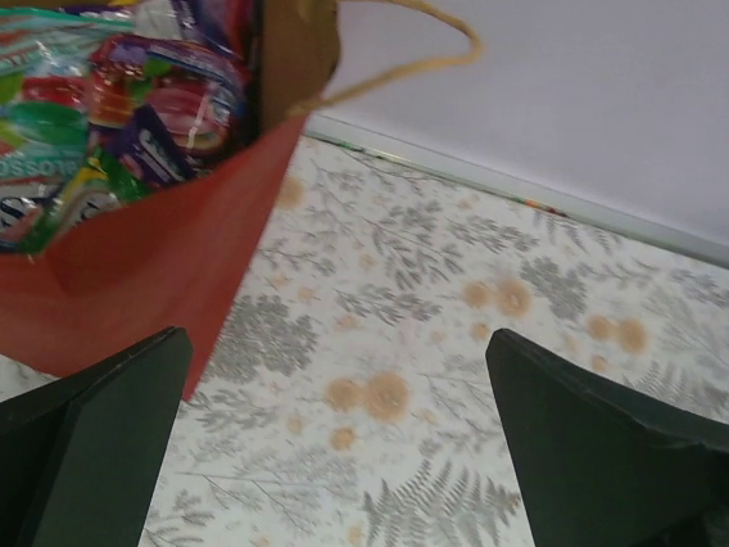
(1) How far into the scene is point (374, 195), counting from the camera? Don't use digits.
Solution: Twenty inches.
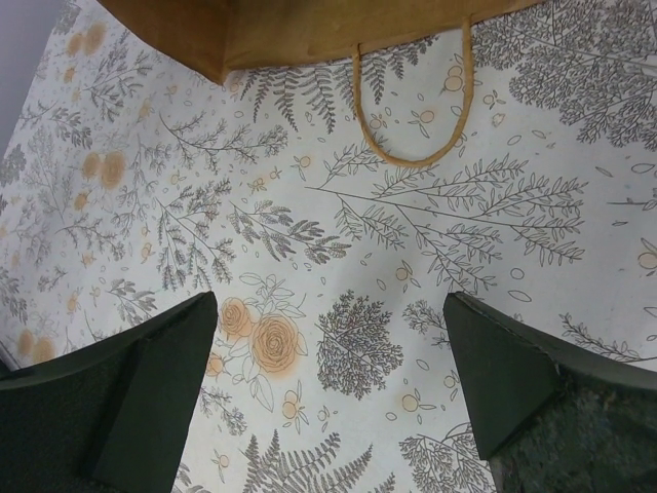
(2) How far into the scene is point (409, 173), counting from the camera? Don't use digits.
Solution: Ten inches.
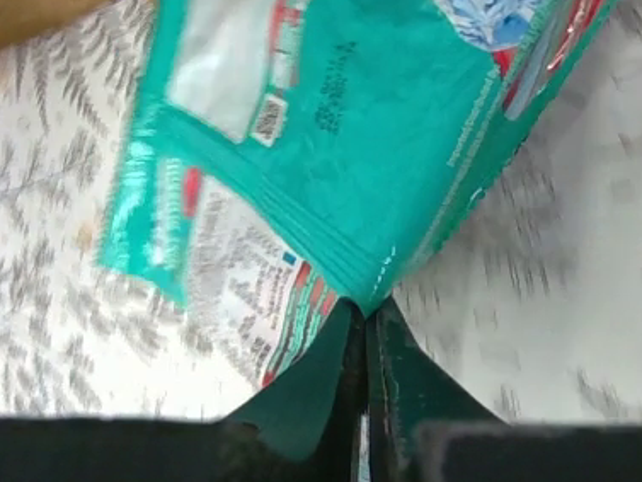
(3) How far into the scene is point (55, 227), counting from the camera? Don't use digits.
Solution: Twelve inches.
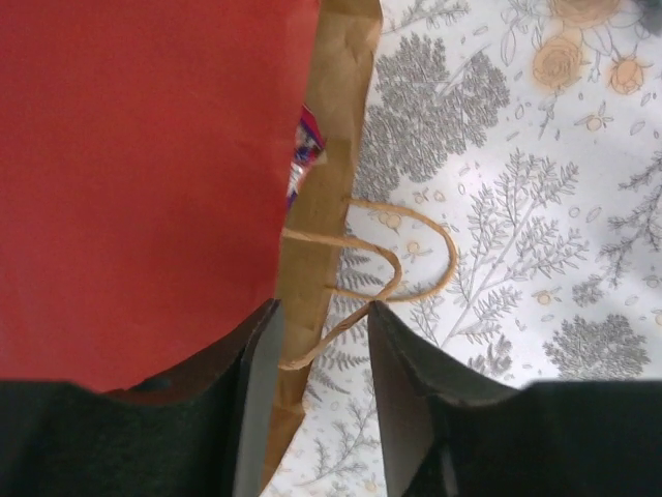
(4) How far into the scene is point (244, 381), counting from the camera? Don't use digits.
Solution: Three inches.
